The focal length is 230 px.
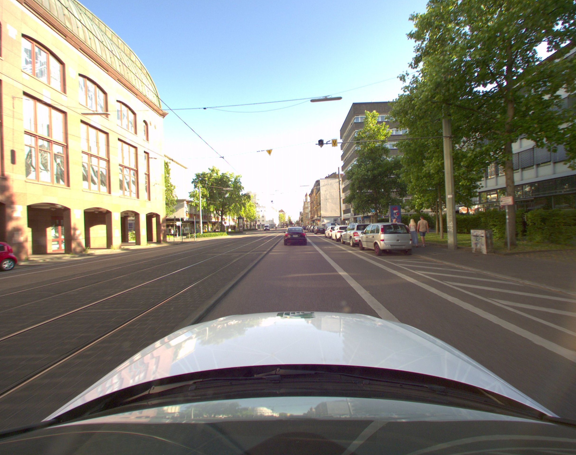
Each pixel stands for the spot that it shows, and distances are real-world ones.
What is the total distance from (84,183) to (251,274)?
19431 mm

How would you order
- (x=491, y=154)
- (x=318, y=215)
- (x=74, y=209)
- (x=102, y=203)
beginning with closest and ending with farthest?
(x=491, y=154) < (x=74, y=209) < (x=102, y=203) < (x=318, y=215)

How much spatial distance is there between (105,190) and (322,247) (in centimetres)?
1984

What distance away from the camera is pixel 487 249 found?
963cm

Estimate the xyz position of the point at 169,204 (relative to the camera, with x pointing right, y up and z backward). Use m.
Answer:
(-23.85, 4.59, -46.83)

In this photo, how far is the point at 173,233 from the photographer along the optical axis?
49.4 m

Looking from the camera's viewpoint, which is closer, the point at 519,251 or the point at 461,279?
the point at 461,279

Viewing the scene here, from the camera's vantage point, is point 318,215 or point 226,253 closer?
point 226,253

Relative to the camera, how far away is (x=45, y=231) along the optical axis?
18.3 m

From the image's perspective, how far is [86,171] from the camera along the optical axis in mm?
18859

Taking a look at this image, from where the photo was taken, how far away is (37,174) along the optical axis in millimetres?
15225

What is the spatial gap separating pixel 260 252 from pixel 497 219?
14.2m

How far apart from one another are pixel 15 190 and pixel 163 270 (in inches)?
501

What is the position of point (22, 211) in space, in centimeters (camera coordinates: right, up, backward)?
(-1602, 94, -1417)

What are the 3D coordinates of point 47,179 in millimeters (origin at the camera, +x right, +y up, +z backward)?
(-16186, 3209, -15741)

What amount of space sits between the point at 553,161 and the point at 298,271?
27.7 meters

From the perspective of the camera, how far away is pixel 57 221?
1946 centimetres

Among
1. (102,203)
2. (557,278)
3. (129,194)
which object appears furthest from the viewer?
(129,194)

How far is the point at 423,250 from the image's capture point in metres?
11.7

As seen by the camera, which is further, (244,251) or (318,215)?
(318,215)

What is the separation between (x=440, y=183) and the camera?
602 inches

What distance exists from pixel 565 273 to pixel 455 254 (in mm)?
4036

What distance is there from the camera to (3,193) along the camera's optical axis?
13.3 meters
